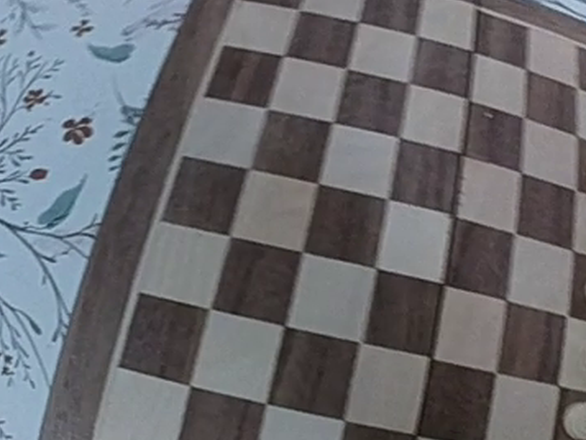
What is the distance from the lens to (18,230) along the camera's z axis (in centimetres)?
24.7

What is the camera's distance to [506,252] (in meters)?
0.225

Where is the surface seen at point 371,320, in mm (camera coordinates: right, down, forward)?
(30, 39, 212)

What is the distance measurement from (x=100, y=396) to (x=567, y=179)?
0.223 m

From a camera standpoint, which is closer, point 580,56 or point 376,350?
point 376,350

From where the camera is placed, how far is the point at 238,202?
0.228m

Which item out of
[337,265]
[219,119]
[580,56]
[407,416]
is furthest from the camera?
[580,56]

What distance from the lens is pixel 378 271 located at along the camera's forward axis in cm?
22.0

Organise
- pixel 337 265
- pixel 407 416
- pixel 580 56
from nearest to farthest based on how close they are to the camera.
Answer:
pixel 407 416 → pixel 337 265 → pixel 580 56

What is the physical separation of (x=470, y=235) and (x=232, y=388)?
11.5 centimetres

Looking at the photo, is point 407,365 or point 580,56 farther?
point 580,56

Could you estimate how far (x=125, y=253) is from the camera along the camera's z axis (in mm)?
219

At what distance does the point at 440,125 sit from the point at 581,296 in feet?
0.324

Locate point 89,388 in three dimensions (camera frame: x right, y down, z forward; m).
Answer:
(-0.079, 0.063, 0.200)

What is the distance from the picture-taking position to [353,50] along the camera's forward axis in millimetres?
259

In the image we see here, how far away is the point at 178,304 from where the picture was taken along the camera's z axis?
213mm

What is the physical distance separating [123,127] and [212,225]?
0.084 m

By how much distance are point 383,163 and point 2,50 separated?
0.224 meters

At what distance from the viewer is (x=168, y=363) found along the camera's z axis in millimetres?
204

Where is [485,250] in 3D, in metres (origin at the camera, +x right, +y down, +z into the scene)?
(0.080, 0.012, 0.225)

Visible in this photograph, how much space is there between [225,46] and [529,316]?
0.182 metres

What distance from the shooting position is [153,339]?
208 millimetres

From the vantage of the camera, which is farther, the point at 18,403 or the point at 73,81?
the point at 73,81
